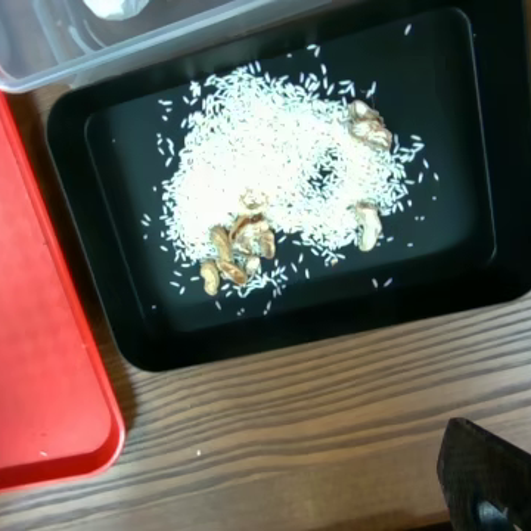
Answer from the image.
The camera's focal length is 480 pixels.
How big is the gap between the gripper tips and the black tray at pixel (447, 68)? (Unit: centimetres) Roughly is fine. -> From the end effector fingertips to the black tray at pixel (447, 68) it is 28 cm.
